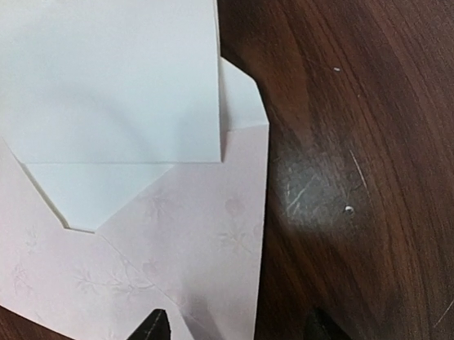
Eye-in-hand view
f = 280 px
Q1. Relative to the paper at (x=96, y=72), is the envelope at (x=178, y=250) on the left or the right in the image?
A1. right

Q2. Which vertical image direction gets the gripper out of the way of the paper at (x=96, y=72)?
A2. down

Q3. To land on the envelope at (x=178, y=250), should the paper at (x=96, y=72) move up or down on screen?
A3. down

